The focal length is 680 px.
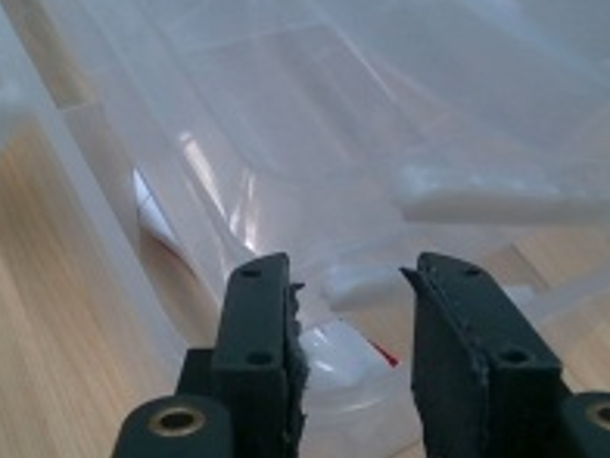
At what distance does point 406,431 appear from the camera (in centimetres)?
22.9

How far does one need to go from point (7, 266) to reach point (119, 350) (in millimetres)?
56

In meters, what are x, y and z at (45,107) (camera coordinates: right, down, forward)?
(-0.071, -0.033, 0.186)

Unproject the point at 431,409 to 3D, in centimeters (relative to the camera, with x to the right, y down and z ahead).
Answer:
(1.7, 2.5, 9.1)

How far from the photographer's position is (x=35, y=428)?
0.217 m

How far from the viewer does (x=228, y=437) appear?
67 mm

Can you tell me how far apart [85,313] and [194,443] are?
0.194 m

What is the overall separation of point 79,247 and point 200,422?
0.209 metres

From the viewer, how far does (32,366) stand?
0.230m

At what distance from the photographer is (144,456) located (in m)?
0.064

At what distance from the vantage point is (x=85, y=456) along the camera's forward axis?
0.214m

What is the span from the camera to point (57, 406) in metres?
0.223

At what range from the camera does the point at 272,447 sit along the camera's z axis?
7.5 cm

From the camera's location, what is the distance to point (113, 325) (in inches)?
9.67

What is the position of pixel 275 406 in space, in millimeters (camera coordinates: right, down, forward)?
(-3, 20, 75)

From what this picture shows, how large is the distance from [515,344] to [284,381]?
0.027 m

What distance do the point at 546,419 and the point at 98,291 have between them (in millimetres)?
208

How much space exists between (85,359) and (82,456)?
0.114 feet
